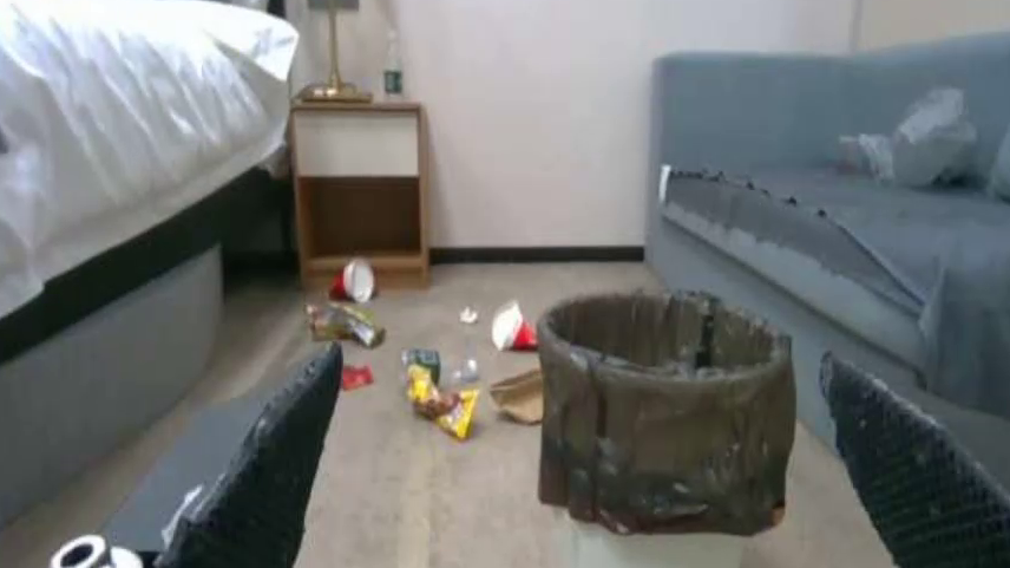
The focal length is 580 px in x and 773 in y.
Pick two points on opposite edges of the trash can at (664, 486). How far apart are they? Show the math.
Physical size ≈ 22.9 cm
Edges: (539, 488), (783, 486)
Size in pixels = √((783 − 539)² + (488 − 486)²) = 244 px
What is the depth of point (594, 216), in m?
2.097
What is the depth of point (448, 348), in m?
1.352
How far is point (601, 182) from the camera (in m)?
2.065
